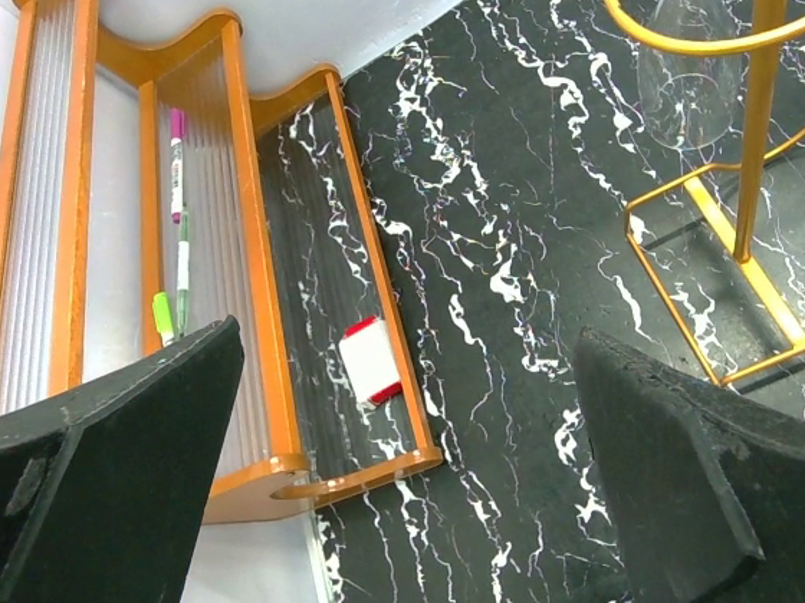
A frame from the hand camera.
the rack near x=26, y=355 lateral side: left
tool tip to the rack near x=26, y=355 along axis: 0.098 m
